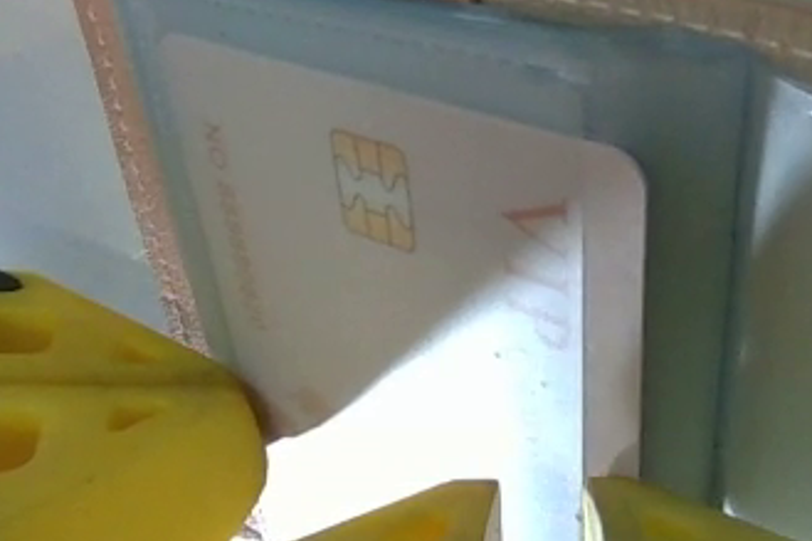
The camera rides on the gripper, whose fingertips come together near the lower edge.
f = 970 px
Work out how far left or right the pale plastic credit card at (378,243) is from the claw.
1.7 centimetres left
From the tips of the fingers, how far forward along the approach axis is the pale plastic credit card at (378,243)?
roughly 1.4 centimetres
